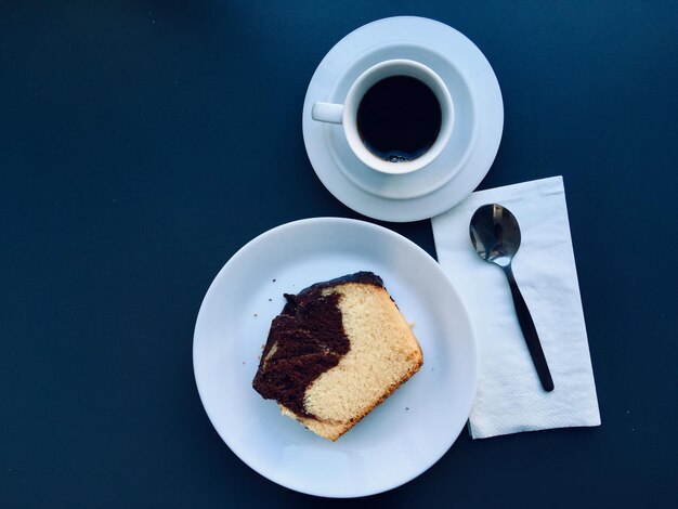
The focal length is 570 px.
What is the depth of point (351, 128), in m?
0.329
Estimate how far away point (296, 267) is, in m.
0.368
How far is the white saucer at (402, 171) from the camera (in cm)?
35.5
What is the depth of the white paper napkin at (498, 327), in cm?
37.1
